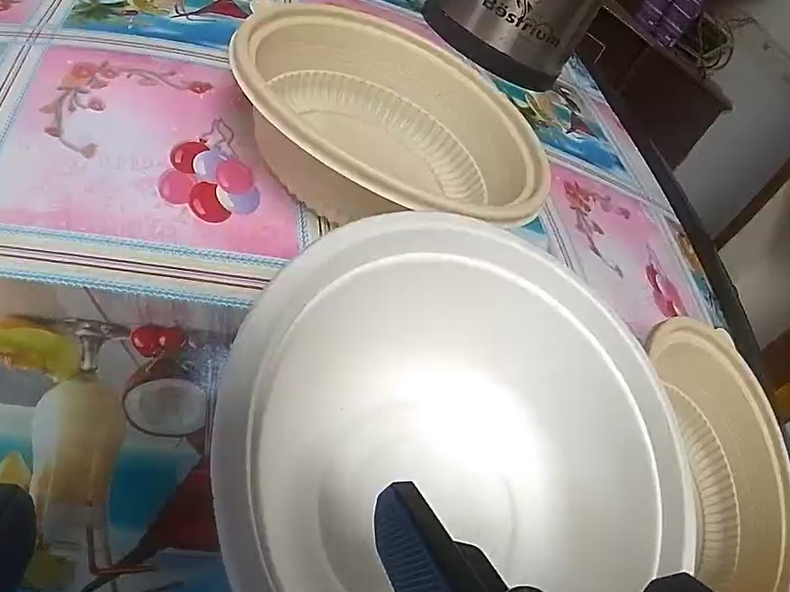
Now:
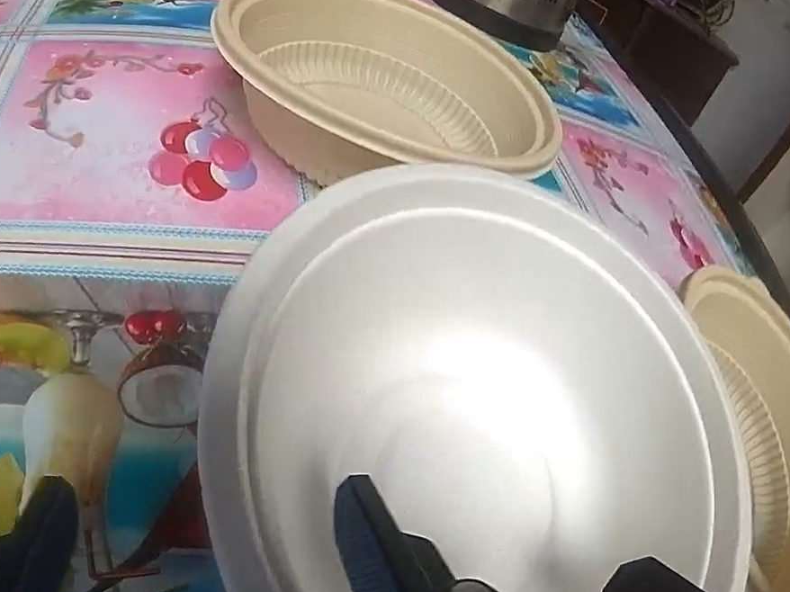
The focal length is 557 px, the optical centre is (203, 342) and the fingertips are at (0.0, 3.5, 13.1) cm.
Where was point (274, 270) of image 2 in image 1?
[283, 302]
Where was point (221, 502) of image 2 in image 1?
[229, 510]
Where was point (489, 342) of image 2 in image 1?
[467, 378]
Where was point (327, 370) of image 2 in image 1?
[319, 394]
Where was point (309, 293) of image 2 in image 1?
[311, 325]
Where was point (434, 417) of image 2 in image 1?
[408, 440]
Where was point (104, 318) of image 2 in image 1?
[112, 329]
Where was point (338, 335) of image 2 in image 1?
[331, 363]
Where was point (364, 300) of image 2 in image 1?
[358, 332]
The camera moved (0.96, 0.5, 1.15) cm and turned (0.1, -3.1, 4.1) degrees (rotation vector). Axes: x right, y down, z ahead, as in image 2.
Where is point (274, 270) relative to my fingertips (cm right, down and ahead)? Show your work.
Match in image 1: (283, 302)
Lens distortion: small
With the camera's turn undone = (283, 302) rotated by (-0.1, 3.1, -4.1) degrees = (311, 296)
Parallax in x = 311 - 274 = 37 px
Pixels from centre = 311 - 203 = 108 px
Depth = (focal length * move right - pixels from centre * move ahead) / parallax = (557 * 0.96 - 108 * 1.15) / 37 = (534.72 - 124.2) / 37 = 410.52 / 37 = 11.1 cm
Right of the camera = (x - centre x) * depth / focal length = (274 - 203) * 11.1 / 557 = 1.4 cm
Down from the camera = (y - centre y) * depth / focal length = (270 - 342) * 11.1 / 557 = -1.4 cm
From the fingertips = (right, down, depth) - fingertips = (1.4, -1.4, 11.1) - (0.0, 3.5, 13.1) = (1.4, -4.9, -2.0) cm
Would the fingertips close on that exact spot? no
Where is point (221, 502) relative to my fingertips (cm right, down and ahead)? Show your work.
Match in image 1: (229, 510)
Lens distortion: small
With the camera's turn undone = (229, 510) rotated by (-0.1, 3.1, -4.1) degrees = (271, 508)
Parallax in x = 271 - 221 = 50 px
Pixels from centre = 271 - 203 = 68 px
Depth = (focal length * move right - pixels from centre * move ahead) / parallax = (557 * 0.96 - 68 * 1.15) / 50 = (534.72 - 78.2) / 50 = 456.52 / 50 = 9.1 cm
Right of the camera = (x - centre x) * depth / focal length = (221 - 203) * 9.1 / 557 = 0.3 cm
Down from the camera = (y - centre y) * depth / focal length = (502 - 342) * 9.1 / 557 = 2.6 cm
From the fingertips = (right, down, depth) - fingertips = (0.3, 2.6, 9.1) - (0.0, 3.5, 13.1) = (0.3, -0.9, -4.0) cm
Would the fingertips close on that exact spot? maybe
